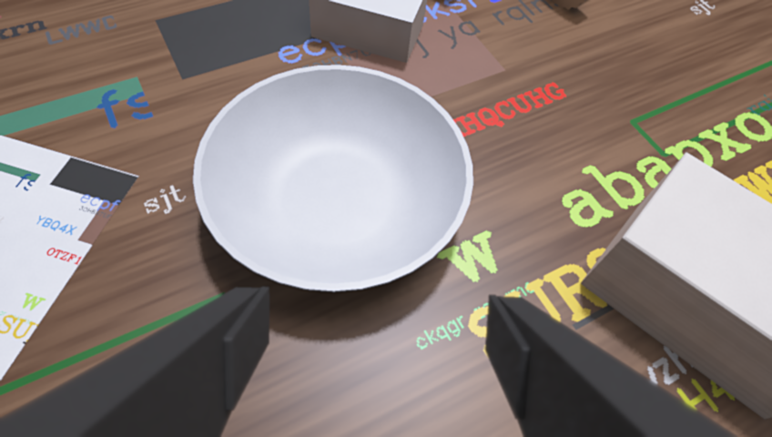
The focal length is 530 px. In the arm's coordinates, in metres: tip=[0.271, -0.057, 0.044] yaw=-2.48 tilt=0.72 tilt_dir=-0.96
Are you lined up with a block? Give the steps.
Block: at (370, 25)
Going straight down, the gripper lands at: (366, 394)
Offset right in the picture ≈ -0.009 m
Offset up in the picture ≈ 0.207 m
Picture right, in the arm's axes = (cos(yaw), sin(yaw)) = (cos(-2.48), sin(-2.48)) = (-0.789, -0.614)
Picture up, in the arm's axes = (-sin(yaw), cos(yaw)) = (0.614, -0.789)
Move = offset right · picture right + offset up · picture up = -0.009 · (-0.789, -0.614) + 0.207 · (0.614, -0.789) = (0.134, -0.158) m
Target = tip + move = (0.271, -0.057) + (0.134, -0.158) = (0.405, -0.215) m
Length of the move = √(0.134² + (-0.158)²) = 0.207 m
Lined up (within 0.02 m)? 0.207 ≥ 0.02, so no
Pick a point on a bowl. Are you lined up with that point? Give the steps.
Bowl: at (333, 177)
Going straight down, the gripper lands at: (366, 394)
Offset right in the picture ≈ -0.023 m
Offset up in the picture ≈ 0.108 m
Picture right, in the arm's axes = (cos(yaw), sin(yaw)) = (cos(-2.48), sin(-2.48)) = (-0.789, -0.614)
Picture up, in the arm's axes = (-sin(yaw), cos(yaw)) = (0.614, -0.789)
Move = offset right · picture right + offset up · picture up = -0.023 · (-0.789, -0.614) + 0.108 · (0.614, -0.789) = (0.084, -0.071) m
Target = tip + move = (0.271, -0.057) + (0.084, -0.071) = (0.355, -0.128) m
Length of the move = √(0.084² + (-0.071)²) = 0.110 m
Lined up (within 0.02 m)? 0.110 ≥ 0.02, so no
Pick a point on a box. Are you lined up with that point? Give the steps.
Box: at (699, 277)
Going straight down, the gripper lands at: (366, 394)
Offset right in the picture ≈ 0.128 m
Offset up in the picture ≈ 0.039 m
Picture right, in the arm's axes = (cos(yaw), sin(yaw)) = (cos(-2.48), sin(-2.48)) = (-0.789, -0.614)
Picture up, in the arm's axes = (-sin(yaw), cos(yaw)) = (0.614, -0.789)
Move = offset right · picture right + offset up · picture up = 0.128 · (-0.789, -0.614) + 0.039 · (0.614, -0.789) = (-0.077, -0.109) m
Target = tip + move = (0.271, -0.057) + (-0.077, -0.109) = (0.194, -0.166) m
Length of the move = √((-0.077)² + (-0.109)²) = 0.133 m
Lined up (within 0.02 m)? 0.133 ≥ 0.02, so no
